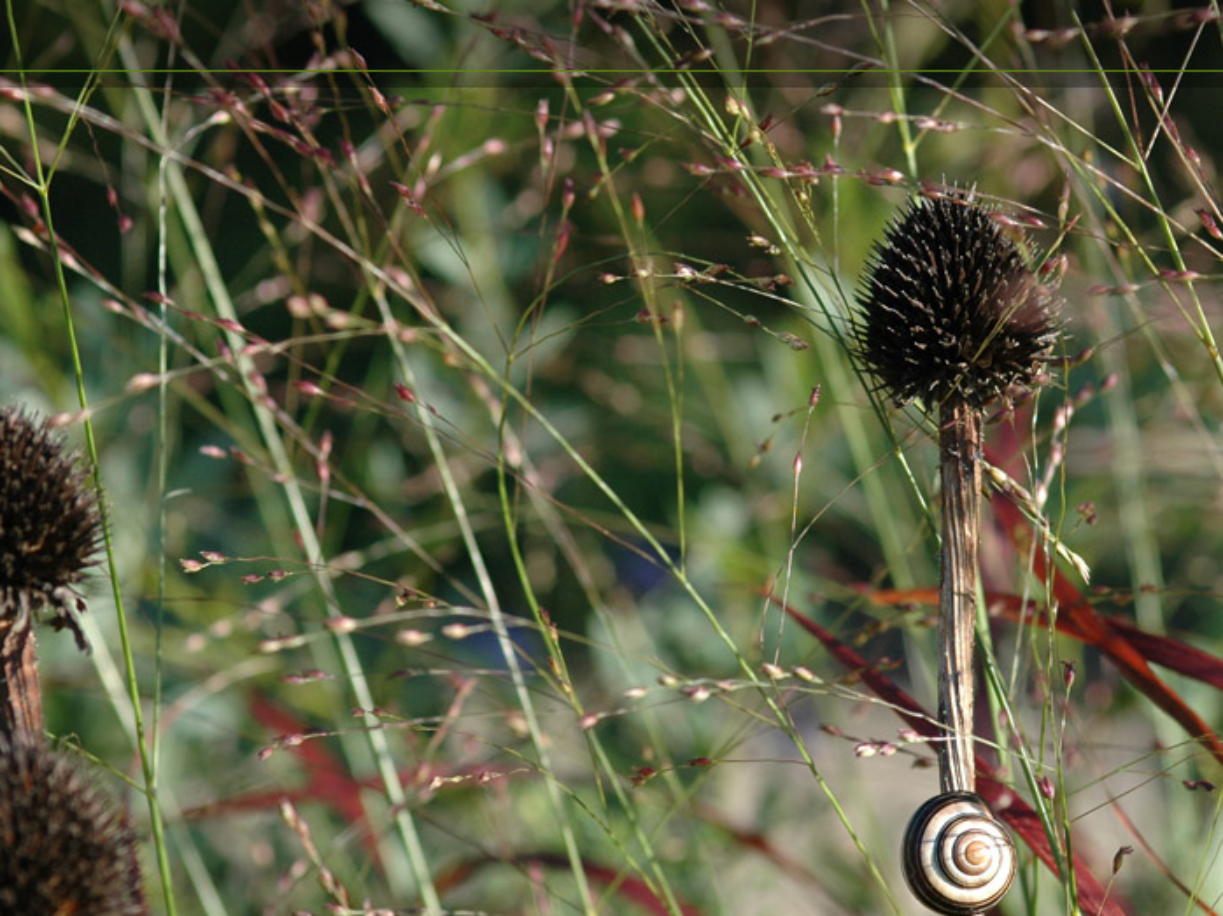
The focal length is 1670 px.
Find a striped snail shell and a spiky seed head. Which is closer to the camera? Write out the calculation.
Striped snail shell: at (957, 855), depth ≈ 25.8 cm
Spiky seed head: at (21, 885), depth ≈ 23.2 cm
Compare the depths: 23.2 < 25.8
Answer: spiky seed head
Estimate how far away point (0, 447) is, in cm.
26.8
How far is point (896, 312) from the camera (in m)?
0.27
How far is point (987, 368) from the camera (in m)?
0.27
